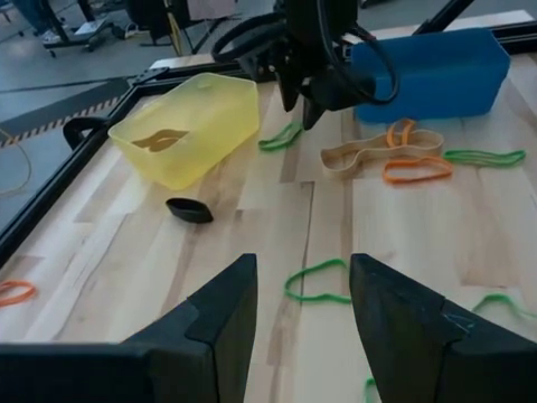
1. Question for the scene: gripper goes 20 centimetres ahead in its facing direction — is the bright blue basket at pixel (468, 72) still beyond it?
yes
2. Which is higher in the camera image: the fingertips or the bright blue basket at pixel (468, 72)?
the bright blue basket at pixel (468, 72)
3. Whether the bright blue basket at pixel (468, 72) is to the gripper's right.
yes
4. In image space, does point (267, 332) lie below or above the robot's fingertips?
below
